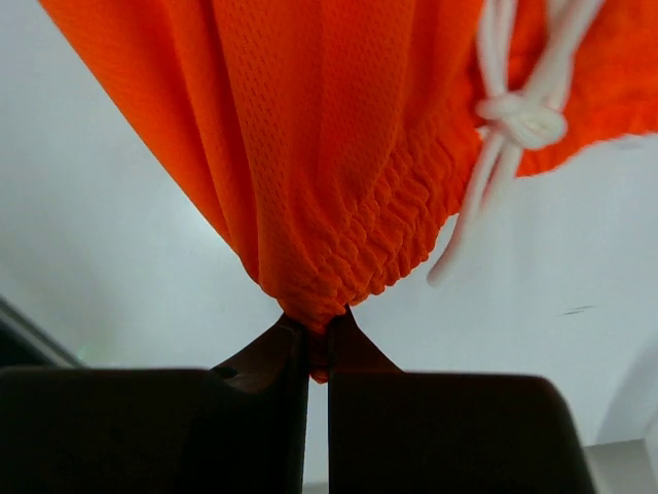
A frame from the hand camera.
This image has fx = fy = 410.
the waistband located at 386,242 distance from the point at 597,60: 109 millimeters
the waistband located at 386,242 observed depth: 133 millimeters
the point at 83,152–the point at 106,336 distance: 139 millimeters
